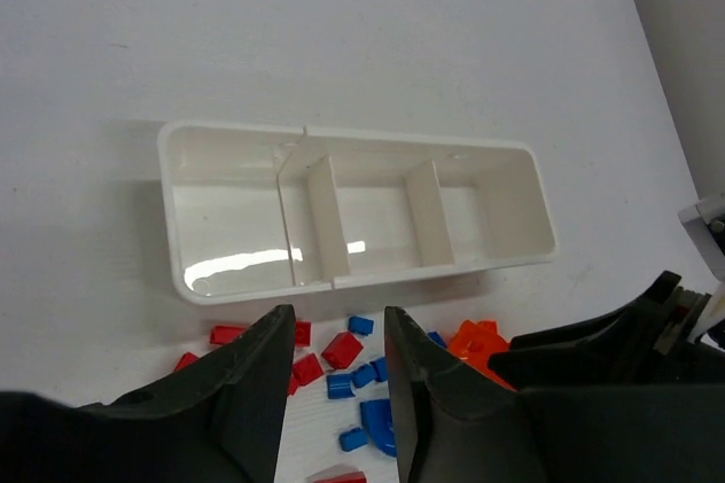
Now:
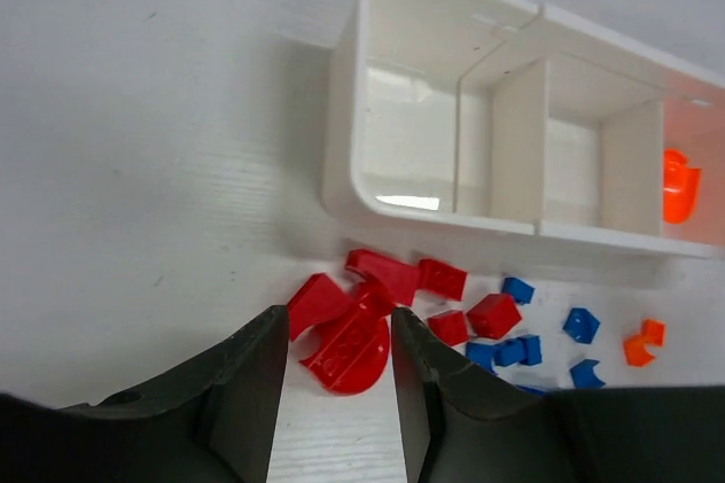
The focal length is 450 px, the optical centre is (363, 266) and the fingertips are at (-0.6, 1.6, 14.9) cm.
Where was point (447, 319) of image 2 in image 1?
[303, 362]
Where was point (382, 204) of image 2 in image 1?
[209, 297]
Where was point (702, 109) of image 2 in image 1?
[465, 159]
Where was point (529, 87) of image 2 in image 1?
[324, 177]
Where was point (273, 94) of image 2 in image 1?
[123, 225]
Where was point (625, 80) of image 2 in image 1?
[400, 154]
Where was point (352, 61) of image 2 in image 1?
[163, 196]
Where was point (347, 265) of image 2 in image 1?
[211, 340]
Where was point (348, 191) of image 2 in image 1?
[180, 294]
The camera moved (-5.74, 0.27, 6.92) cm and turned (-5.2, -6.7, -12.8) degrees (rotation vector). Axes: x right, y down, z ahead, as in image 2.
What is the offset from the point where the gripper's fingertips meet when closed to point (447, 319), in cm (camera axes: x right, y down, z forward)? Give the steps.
Match in image 1: (303, 362)
Lens distortion: small
Corrected for the turn = (303, 362) rotated by (5.2, 6.7, 12.8) degrees = (341, 310)
Parallax in x = 341 - 447 = -106 px
Pixels from centre = 341 - 363 = -22 px
Depth = (focal length * move right - pixels from centre * move ahead) / parallax = (450 * (-5.74) - (-22) * 6.92) / (-106) = (-2583 - (-152.24)) / (-106) = -2430.76 / (-106) = 22.9 cm
Right of the camera = (x - centre x) * depth / focal length = (447 - 363) * 22.9 / 450 = 4.3 cm
Down from the camera = (y - centre y) * depth / focal length = (319 - 266) * 22.9 / 450 = 2.7 cm
From the fingertips = (right, down, depth) - fingertips = (4.3, 2.7, 22.9) - (-0.6, 1.6, 14.9) = (4.9, 1.1, 8.0) cm
Between the fingers? no
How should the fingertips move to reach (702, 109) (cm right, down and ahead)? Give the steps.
Match in image 1: (465, 159)
Lens distortion: small
Corrected for the turn = (465, 159) rotated by (5.2, 6.7, 12.8) degrees = (553, 143)
Parallax in x = 553 - 702 = -149 px
Pixels from centre = 553 - 363 = 190 px
Depth = (focal length * move right - pixels from centre * move ahead) / parallax = (450 * (-5.74) - 190 * 6.92) / (-149) = (-2583 - 1314.8) / (-149) = -3897.8 / (-149) = 26.2 cm
Right of the camera ~ 20.1 cm
Down from the camera ~ -9.3 cm
From the fingertips = (right, down, depth) - fingertips = (20.1, -9.3, 26.2) - (-0.6, 1.6, 14.9) = (20.7, -10.9, 11.3) cm
Between the fingers? no
